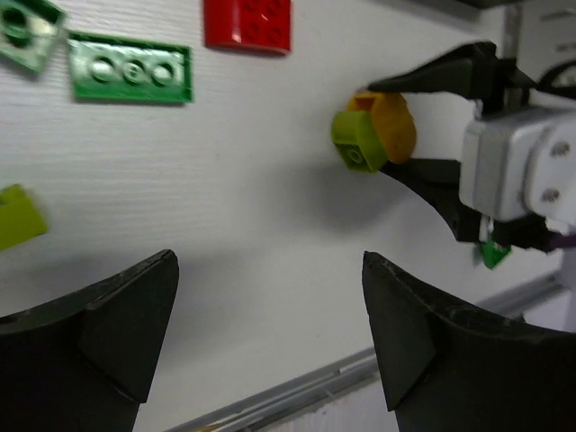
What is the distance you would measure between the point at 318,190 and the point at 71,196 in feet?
0.58

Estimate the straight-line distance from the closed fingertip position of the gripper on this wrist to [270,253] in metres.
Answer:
0.13

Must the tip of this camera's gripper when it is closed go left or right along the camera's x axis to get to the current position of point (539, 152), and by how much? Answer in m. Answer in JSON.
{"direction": "right", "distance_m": 0.107}

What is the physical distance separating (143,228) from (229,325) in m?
0.10

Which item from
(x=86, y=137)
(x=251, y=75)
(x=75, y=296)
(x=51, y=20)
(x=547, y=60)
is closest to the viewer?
(x=75, y=296)

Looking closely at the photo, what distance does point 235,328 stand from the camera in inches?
11.02

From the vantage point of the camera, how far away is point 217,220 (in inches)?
9.93

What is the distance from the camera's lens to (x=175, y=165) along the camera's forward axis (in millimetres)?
228

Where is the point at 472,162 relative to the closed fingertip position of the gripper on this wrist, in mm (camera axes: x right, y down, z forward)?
(92, -43, 10)

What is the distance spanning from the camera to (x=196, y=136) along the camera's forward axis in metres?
0.23

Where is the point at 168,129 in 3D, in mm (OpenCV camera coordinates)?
(-70, -56, 221)

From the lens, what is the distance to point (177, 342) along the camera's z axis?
25.6cm

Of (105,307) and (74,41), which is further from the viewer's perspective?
(74,41)

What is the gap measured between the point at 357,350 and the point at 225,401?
14.9cm

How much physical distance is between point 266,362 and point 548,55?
0.41 meters

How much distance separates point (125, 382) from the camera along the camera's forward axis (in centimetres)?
10.1

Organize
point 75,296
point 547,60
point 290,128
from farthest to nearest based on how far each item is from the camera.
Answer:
point 547,60
point 290,128
point 75,296

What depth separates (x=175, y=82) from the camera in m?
0.21

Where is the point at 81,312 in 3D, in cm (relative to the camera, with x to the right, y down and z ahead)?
(-4.7, 2.2, 8.2)

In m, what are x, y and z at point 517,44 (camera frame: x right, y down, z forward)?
(0.261, -0.193, 0.385)

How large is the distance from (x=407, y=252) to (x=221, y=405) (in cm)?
23.6

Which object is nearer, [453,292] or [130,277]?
[130,277]

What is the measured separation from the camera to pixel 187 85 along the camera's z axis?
0.21 m

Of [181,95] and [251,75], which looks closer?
[181,95]

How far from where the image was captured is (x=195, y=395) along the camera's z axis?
274mm

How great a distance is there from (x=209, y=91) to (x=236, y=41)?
3.5 cm

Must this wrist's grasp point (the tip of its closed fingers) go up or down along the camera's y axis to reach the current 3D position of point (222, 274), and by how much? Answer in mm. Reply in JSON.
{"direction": "down", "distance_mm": 24}
